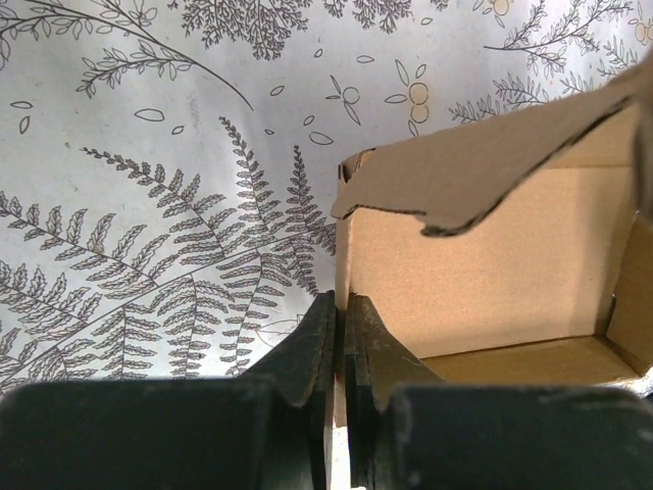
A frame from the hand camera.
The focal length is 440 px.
Camera-to-pixel (x=327, y=34) range? Tell me briefly.
The z-distance from the camera to pixel (x=327, y=34) is 16 cm.

Camera-to-pixel (x=279, y=201) range? Tell me briefly.
The z-distance from the camera to pixel (x=279, y=201) is 17 cm.

Camera-to-pixel (x=222, y=281) range? Tell me briefly.
The z-distance from the camera to pixel (x=222, y=281) is 16 cm.

Camera-to-pixel (x=479, y=271) range? Tell me briefly.
The z-distance from the camera to pixel (x=479, y=271) is 16 cm.

